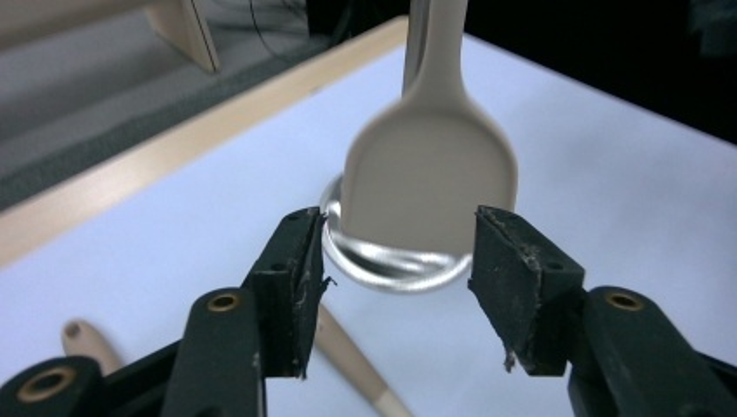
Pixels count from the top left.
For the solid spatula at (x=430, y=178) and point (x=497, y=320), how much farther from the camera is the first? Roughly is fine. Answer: approximately 110 mm
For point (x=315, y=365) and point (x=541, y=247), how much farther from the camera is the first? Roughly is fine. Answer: approximately 174 mm
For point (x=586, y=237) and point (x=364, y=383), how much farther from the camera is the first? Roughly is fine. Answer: approximately 82 mm
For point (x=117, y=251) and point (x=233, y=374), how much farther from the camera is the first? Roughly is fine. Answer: approximately 258 mm
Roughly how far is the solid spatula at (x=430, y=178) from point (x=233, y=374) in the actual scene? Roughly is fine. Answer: approximately 159 mm
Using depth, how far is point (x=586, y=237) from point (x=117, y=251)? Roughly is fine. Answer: approximately 395 mm
